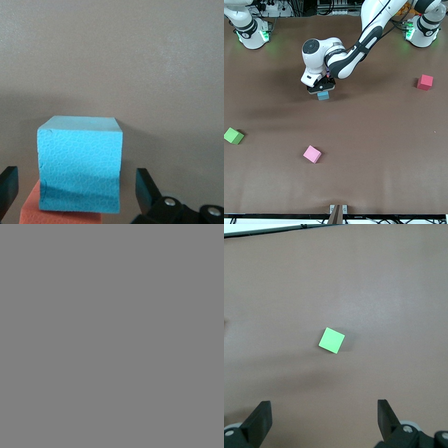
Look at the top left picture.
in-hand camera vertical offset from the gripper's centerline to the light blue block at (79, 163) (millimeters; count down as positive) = -26
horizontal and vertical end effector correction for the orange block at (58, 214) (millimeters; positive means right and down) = (-10, 9)
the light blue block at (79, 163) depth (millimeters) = 127
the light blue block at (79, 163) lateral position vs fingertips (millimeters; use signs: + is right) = 4
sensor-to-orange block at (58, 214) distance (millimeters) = 132
